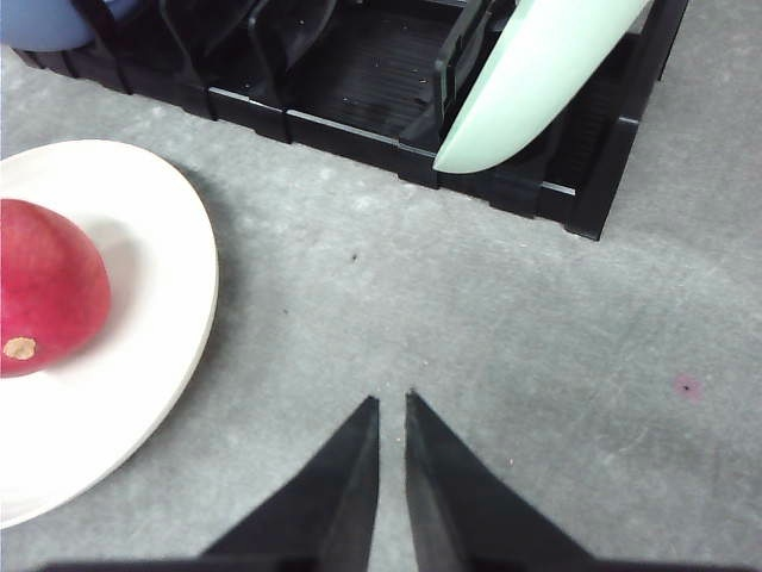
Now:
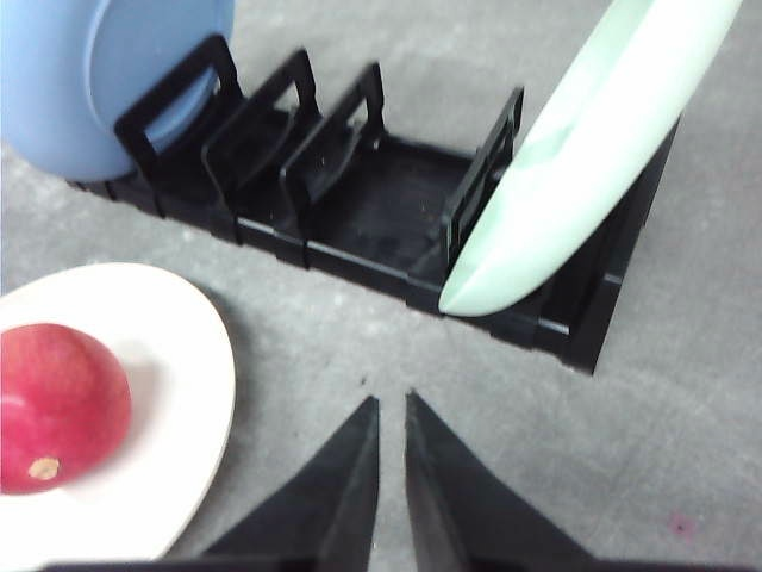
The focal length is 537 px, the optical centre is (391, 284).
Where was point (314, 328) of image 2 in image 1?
[300, 204]
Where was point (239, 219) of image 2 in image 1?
[211, 89]
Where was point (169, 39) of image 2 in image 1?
out of view
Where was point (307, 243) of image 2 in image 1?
[287, 111]
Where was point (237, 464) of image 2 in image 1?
[226, 343]
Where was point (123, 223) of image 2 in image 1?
[87, 101]
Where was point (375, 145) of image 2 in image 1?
[359, 1]
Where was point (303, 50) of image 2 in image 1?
out of view
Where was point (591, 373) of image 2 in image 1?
[597, 238]
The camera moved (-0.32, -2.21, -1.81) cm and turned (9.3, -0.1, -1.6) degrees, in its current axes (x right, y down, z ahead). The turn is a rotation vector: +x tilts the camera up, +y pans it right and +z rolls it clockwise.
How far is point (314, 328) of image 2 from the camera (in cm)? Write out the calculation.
Match in image 1: (300, 204)
Lens distortion: small
Without the rotation = (300, 204) rotated by (-9.3, 0.1, 1.6) degrees = (303, 289)
Shift in y = 289 − 328 = -39 px
Pixels from centre = 289 − 284 = 5 px
Depth = (focal length × move down − pixels from centre × move ahead) ÷ shift = (537 × (-2.21) − 5 × (-1.81)) ÷ (-39) = (-1186.77 − (-9.05)) ÷ (-39) = -1177.72 ÷ (-39) = 30.2 cm
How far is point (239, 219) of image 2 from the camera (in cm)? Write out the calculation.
Match in image 1: (211, 89)
Lens distortion: small
Without the rotation = (211, 89) rotated by (-9.3, 0.1, 1.6) degrees = (224, 178)
Shift in y = 178 − 219 = -41 px
Pixels from centre = 178 − 284 = -106 px
Depth = (focal length × move down − pixels from centre × move ahead) ÷ shift = (537 × (-2.21) − (-106) × (-1.81)) ÷ (-41) = (-1186.77 − 191.86) ÷ (-41) = -1378.63 ÷ (-41) = 33.6 cm
